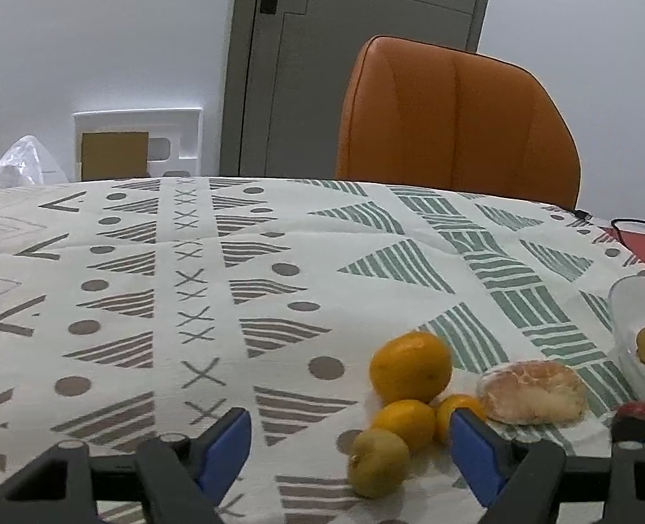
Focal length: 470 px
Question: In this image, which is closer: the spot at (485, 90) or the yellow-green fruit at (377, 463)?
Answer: The yellow-green fruit at (377, 463)

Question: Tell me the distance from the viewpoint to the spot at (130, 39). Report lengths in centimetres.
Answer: 133.1 cm

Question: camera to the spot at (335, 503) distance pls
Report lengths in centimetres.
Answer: 16.5 cm

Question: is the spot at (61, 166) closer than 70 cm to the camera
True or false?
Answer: False

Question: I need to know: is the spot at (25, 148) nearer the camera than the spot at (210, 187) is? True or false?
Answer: False

